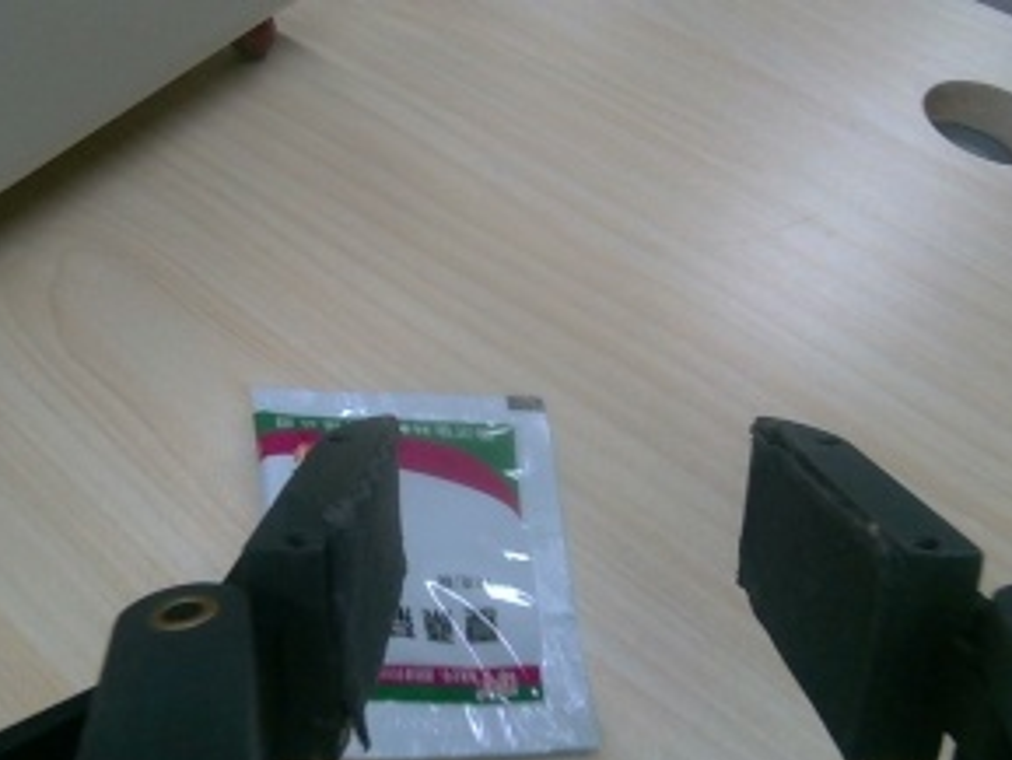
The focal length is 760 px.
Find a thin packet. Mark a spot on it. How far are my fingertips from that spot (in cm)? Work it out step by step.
Where the fingertips would meet: at (563, 464), depth ≈ 11.2 cm
Thin packet: at (481, 691), depth ≈ 14.9 cm
Forward = object depth - fingertip depth = 14.9 - 11.2 = 3.7 cm
Right of the fingertips ≈ -1.3 cm
Down from the fingertips ≈ 4.7 cm
Straight-line distance = sqrt(forward^2 + right^2 + down^2) = sqrt(3.7^2 + (-1.3)^2 + 4.7^2) = 6.1 cm
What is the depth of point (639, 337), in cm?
20.6
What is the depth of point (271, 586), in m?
0.071
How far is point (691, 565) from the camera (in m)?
0.172
